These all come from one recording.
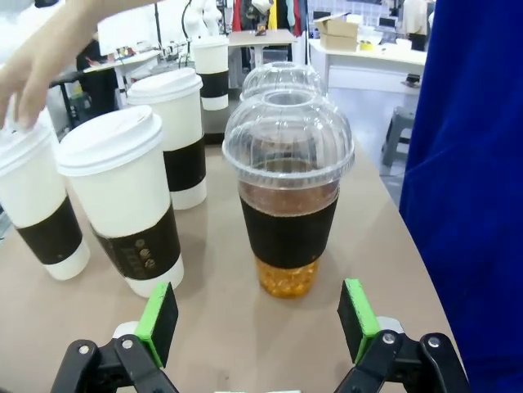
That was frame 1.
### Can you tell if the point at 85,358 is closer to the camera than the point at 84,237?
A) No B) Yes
B) Yes

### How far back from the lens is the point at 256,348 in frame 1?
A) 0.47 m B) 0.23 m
B) 0.23 m

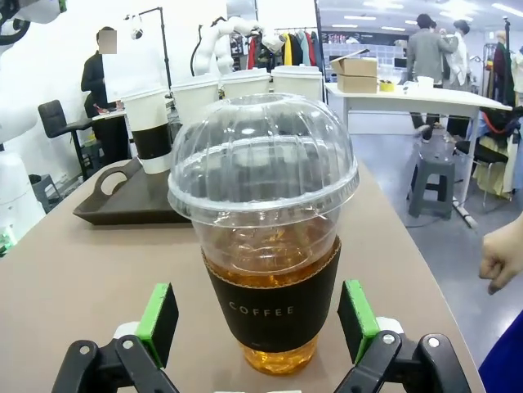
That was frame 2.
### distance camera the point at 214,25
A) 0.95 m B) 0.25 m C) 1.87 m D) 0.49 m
C) 1.87 m

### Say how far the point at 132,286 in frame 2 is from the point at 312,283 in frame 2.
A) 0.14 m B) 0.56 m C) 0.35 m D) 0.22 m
D) 0.22 m

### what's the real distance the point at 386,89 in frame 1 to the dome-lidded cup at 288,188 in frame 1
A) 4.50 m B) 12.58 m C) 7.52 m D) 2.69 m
A) 4.50 m

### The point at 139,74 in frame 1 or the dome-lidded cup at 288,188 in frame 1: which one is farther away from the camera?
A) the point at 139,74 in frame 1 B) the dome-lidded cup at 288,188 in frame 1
A) the point at 139,74 in frame 1

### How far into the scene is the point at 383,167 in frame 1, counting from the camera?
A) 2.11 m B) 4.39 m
A) 2.11 m

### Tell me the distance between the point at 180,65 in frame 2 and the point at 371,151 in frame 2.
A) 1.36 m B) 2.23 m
B) 2.23 m

